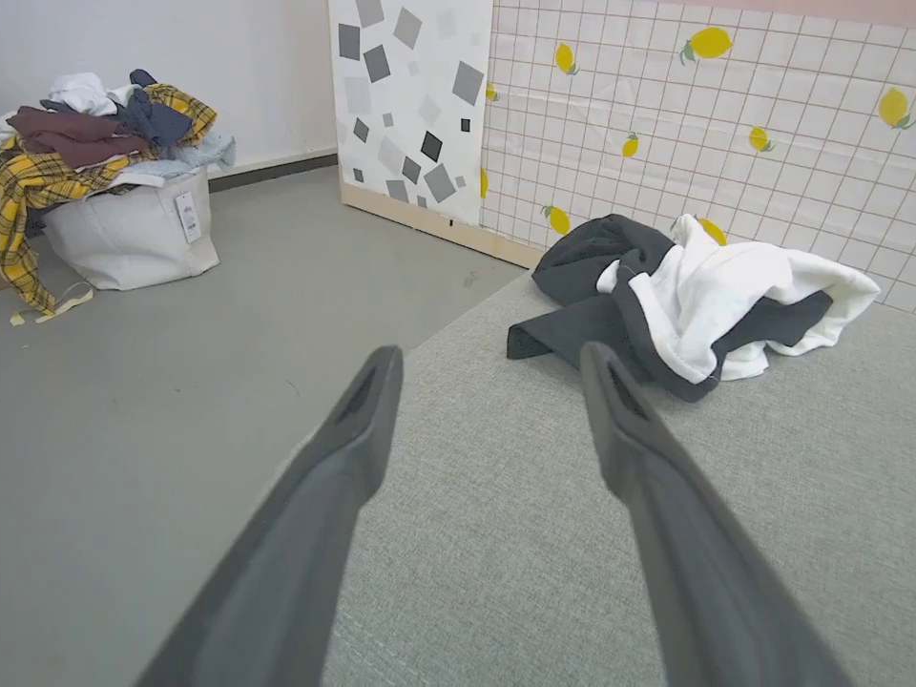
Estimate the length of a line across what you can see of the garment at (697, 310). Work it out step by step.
Physical size ≈ 24.3 cm
Edges: (535, 271), (833, 343)
Apparent size = √((833 − 535)² + (343 − 271)²) = 307 px
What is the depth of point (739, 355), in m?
0.326
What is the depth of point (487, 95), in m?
1.126
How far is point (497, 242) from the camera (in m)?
1.301
